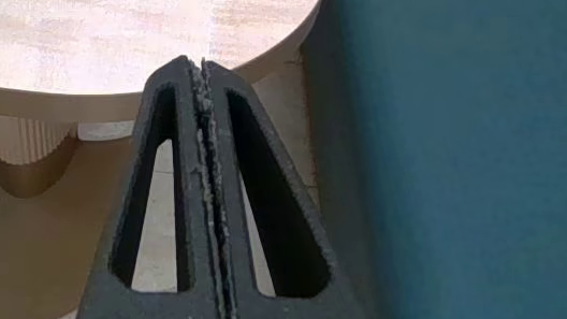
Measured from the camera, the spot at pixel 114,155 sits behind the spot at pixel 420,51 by 33.1 cm.
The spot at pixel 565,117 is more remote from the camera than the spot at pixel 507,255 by 12.8 cm.
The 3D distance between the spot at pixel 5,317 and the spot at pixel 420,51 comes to 68.1 cm.
